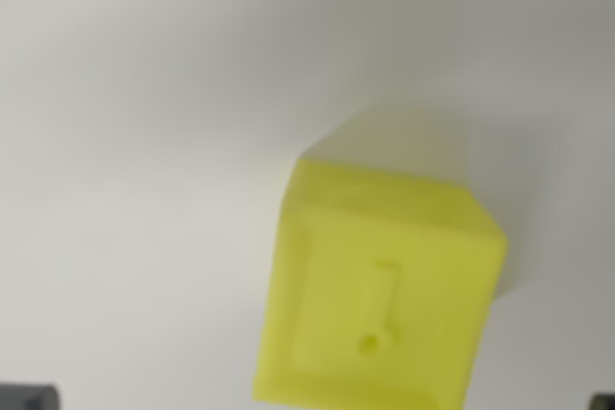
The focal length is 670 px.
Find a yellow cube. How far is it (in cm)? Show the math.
Pixel: (391, 257)
Opposite edges: (271, 276), (488, 312)
Span in pixels = sqrt((488 - 271)^2 + (312 - 276)^2) = 220 px
Physical span: about 5.3 cm
Distance from the camera = focal length * physical span / span in pixels = 670 * 5.3 / 220 = 16.1 cm
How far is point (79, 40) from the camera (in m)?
0.20
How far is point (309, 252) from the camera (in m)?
0.16
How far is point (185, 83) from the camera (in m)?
0.20
